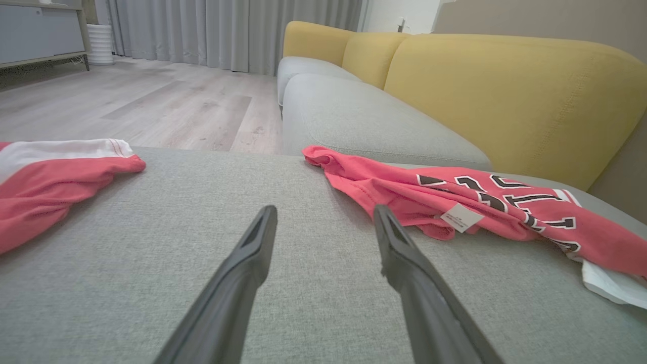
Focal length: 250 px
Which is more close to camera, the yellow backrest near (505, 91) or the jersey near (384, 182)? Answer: Closer: the jersey
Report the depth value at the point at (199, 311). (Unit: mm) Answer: 61 mm.
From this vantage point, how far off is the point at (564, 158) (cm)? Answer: Around 63.2 cm.
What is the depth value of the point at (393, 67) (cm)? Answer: 146.2 cm, roughly.
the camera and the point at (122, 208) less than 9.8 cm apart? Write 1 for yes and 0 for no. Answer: 0
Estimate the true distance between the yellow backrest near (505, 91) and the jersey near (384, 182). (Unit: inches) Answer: My estimate is 29.2 in.
